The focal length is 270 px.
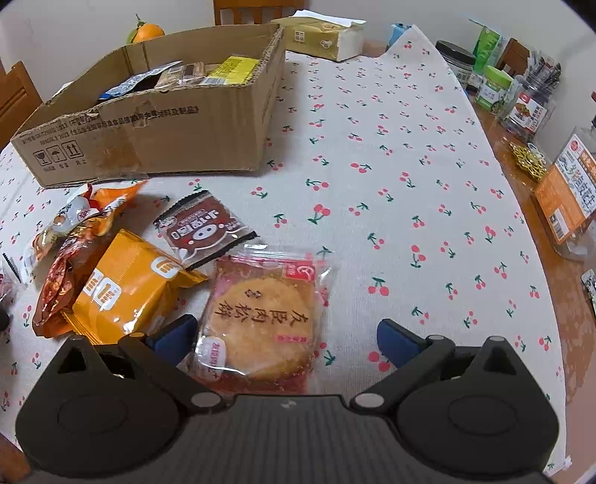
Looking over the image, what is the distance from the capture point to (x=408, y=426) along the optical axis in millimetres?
45

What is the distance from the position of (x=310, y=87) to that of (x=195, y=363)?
321 millimetres

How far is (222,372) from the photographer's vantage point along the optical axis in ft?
0.363

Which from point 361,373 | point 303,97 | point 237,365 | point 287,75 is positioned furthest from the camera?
point 287,75

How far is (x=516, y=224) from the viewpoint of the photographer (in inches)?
7.75

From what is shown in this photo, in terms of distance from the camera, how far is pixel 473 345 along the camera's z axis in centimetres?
14.4

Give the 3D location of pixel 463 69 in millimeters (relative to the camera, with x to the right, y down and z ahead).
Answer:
(272, -288, 291)

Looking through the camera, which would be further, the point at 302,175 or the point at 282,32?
the point at 282,32

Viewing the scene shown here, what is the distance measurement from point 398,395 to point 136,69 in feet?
1.607

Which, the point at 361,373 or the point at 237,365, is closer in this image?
the point at 237,365

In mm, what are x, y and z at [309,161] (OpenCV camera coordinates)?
(17, -78, 220)

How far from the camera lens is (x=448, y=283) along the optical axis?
16.6cm

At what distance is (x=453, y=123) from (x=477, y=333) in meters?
0.267

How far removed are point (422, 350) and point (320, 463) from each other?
0.069m

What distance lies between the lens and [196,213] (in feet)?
0.588

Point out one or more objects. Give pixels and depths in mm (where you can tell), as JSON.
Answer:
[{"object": "brown pig packet", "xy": [205, 231], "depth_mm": 167}, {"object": "tissue pack", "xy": [324, 37], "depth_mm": 321}, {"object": "round meat-floss cake packet", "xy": [261, 317]}]

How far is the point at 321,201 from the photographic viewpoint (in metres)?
0.198

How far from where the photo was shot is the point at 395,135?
9.78 inches
